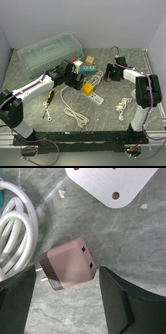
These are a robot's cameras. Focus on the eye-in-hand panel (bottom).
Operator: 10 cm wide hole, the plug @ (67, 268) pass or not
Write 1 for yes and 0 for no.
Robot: 1
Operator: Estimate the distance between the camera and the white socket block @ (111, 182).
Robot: 11.6 cm
